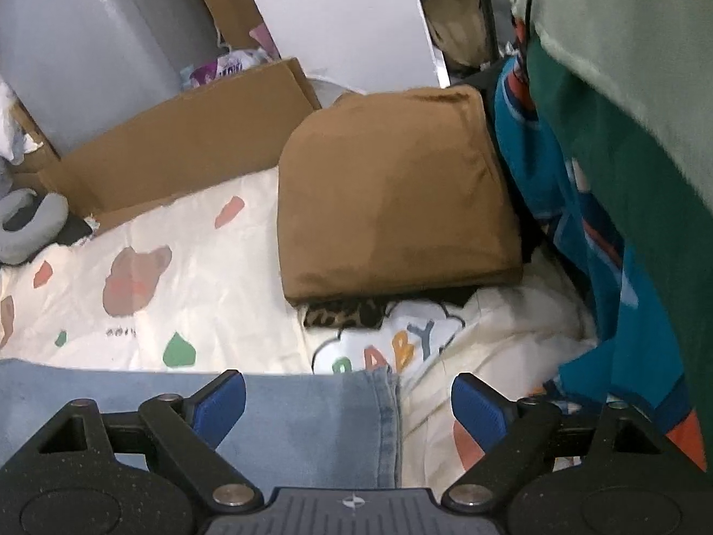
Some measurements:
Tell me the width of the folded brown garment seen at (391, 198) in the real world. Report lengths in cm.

roughly 27.5 centimetres

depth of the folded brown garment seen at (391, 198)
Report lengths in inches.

roughly 17.3 inches

